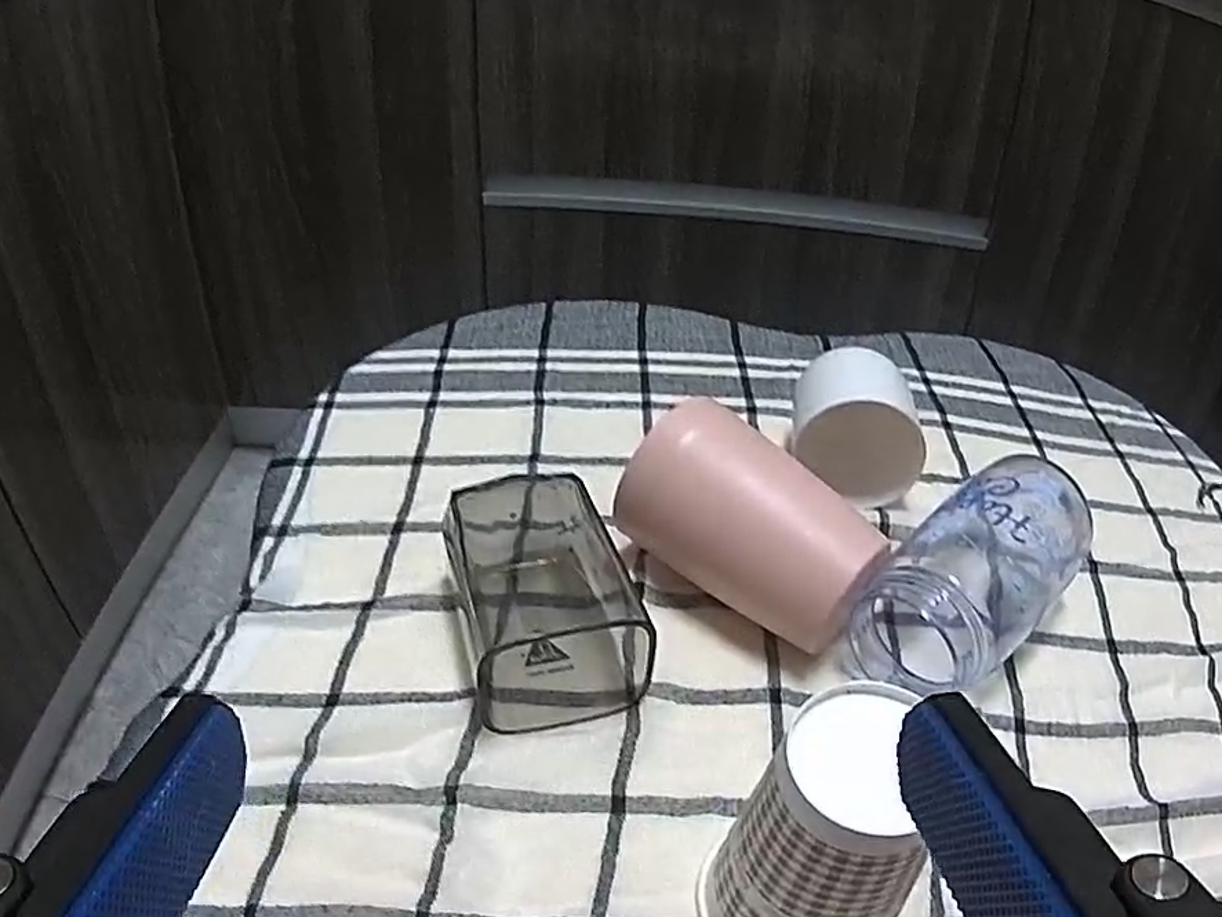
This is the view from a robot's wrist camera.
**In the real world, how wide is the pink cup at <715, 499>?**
6.7 cm

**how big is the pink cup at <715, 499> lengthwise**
10.7 cm

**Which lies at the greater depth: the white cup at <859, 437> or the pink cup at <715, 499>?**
The white cup

